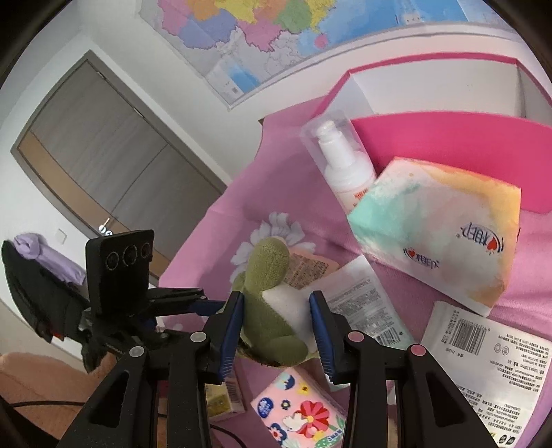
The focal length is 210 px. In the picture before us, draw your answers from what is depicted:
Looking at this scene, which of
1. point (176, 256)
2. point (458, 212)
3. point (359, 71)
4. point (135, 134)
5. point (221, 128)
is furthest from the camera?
point (135, 134)

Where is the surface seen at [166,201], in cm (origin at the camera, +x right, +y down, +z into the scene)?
(-72.4, -26.1, 123.8)

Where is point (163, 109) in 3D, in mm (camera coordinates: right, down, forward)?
(-735, -854, 1040)

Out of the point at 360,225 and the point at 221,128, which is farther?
the point at 221,128

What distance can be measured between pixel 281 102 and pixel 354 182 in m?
0.465

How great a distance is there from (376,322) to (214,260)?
272mm

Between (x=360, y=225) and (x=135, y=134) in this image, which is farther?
(x=135, y=134)

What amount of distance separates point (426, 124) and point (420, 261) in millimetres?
96

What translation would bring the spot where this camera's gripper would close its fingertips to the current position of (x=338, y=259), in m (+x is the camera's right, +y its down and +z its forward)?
(0.055, -0.019, 0.062)

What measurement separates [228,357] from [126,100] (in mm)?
1597

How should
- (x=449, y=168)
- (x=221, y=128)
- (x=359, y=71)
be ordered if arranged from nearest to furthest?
(x=449, y=168)
(x=359, y=71)
(x=221, y=128)

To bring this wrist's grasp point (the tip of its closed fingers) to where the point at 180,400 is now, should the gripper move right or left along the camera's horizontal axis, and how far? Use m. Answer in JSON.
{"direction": "left", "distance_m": 0.029}

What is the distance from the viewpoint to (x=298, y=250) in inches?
8.84

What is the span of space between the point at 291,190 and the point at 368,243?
0.190 metres

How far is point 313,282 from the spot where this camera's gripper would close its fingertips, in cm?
6.2

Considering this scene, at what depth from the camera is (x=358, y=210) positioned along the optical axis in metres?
0.143

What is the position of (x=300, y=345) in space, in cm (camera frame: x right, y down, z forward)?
(1.2, 5.4, 10.0)

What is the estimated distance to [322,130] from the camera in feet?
0.435

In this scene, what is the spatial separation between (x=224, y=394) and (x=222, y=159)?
1236 mm

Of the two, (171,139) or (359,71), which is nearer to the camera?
(359,71)

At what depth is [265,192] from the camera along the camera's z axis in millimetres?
358

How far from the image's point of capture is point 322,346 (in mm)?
84

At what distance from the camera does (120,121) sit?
3.040 feet

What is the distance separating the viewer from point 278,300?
4.14 inches

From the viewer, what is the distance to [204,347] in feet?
0.229

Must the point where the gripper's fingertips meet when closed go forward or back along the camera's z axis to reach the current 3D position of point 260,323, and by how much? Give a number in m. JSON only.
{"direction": "back", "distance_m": 0.024}

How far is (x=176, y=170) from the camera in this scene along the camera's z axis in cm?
123.6
